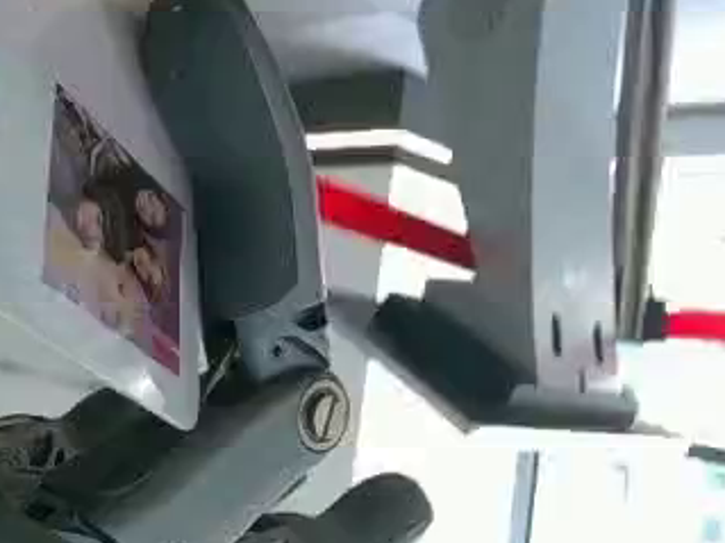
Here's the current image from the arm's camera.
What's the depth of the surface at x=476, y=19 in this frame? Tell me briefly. Roughly 124 cm.
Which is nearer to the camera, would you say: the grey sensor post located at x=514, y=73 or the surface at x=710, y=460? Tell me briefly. It looks like the grey sensor post located at x=514, y=73 is nearer.
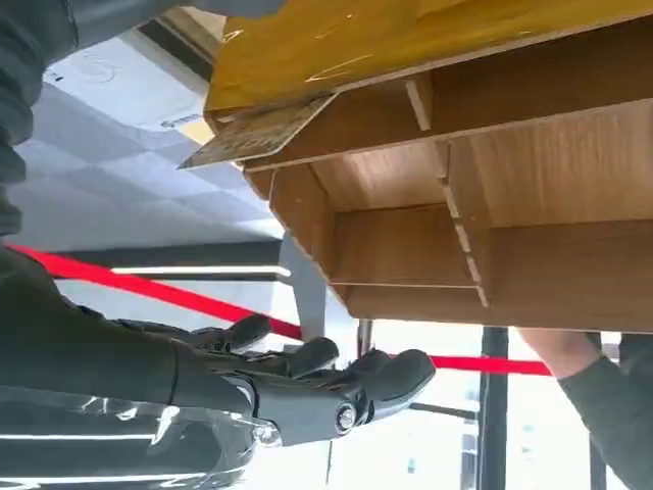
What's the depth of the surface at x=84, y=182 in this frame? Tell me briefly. Roughly 260 cm.
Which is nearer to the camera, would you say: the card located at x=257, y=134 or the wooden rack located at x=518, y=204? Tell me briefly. It looks like the card is nearer.
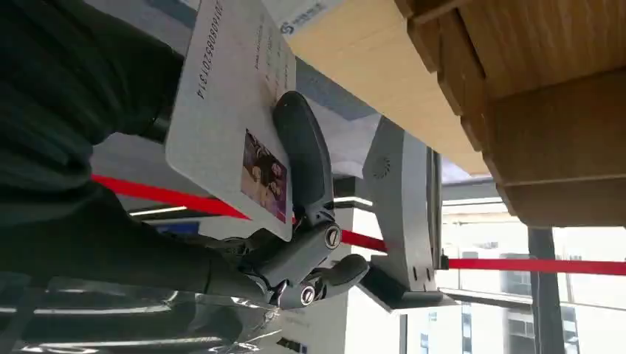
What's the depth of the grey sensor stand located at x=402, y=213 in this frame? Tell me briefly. Roughly 117 cm.
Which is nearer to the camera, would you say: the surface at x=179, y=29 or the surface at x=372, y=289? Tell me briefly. It looks like the surface at x=372, y=289 is nearer.
